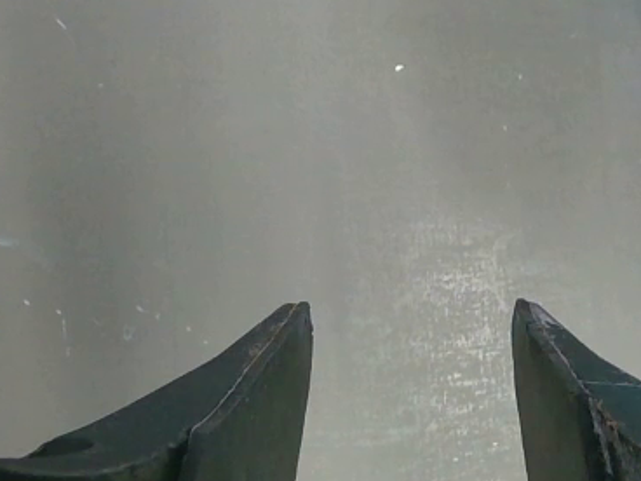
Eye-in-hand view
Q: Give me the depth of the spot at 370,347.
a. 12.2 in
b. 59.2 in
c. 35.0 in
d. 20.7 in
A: a.
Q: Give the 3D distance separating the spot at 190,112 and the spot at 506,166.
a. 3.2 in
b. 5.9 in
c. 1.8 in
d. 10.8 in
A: b.
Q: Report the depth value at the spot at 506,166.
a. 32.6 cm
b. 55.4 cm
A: a.
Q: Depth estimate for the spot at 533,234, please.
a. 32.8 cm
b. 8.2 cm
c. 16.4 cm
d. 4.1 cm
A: a.
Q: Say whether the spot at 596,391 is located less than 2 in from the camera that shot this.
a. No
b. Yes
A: a.
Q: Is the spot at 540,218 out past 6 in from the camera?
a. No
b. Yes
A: b.
